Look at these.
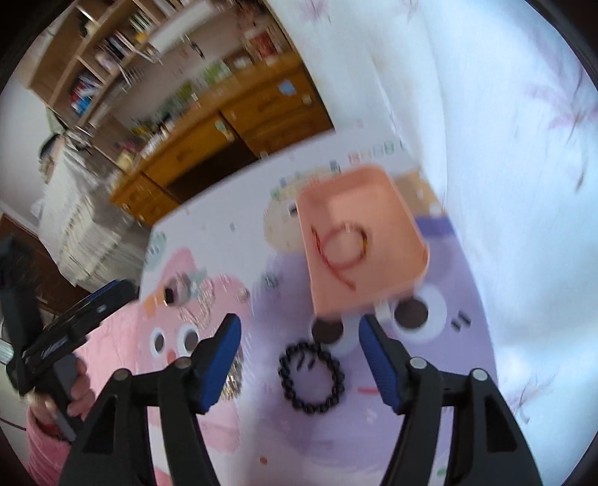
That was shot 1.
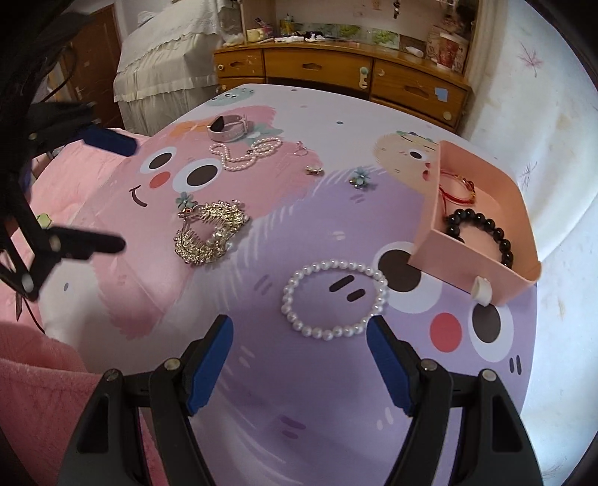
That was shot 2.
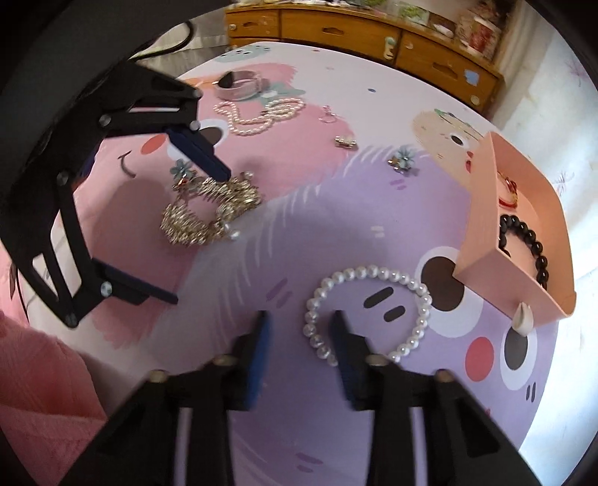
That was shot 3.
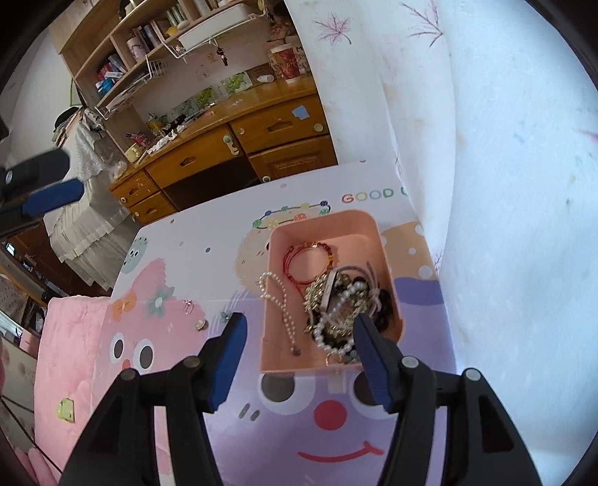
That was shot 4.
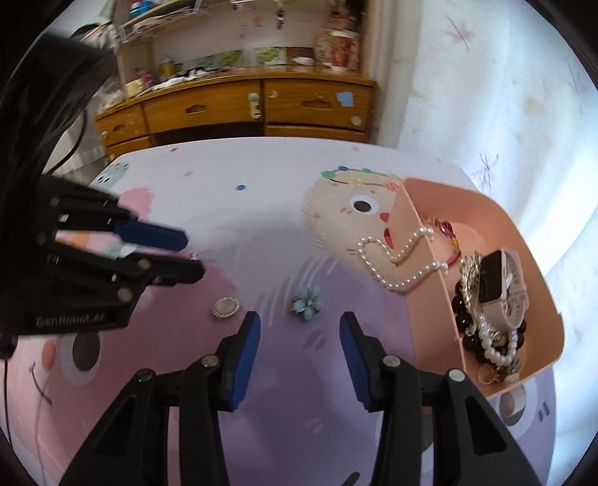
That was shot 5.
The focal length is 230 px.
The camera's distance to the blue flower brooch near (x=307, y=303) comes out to 5.9 inches.
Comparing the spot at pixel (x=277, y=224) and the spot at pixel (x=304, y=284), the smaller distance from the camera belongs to the spot at pixel (x=304, y=284).
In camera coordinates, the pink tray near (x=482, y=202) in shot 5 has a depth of 6.9 inches.
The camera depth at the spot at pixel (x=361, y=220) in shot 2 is 8.2 inches.
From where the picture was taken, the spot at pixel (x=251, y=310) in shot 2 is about 6.6 inches away.
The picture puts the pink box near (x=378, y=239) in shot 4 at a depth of 9.5 inches.
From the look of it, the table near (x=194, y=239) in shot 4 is 16.1 inches from the camera.
